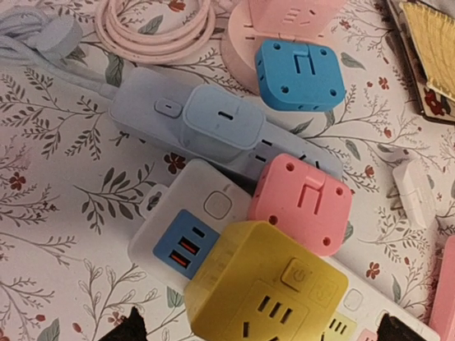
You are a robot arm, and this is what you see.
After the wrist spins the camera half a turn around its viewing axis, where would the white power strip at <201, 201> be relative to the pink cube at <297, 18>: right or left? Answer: Right
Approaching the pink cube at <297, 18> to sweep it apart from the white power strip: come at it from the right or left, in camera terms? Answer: Left
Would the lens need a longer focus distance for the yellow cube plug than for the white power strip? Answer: No
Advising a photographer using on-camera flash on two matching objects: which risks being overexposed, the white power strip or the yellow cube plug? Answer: The yellow cube plug
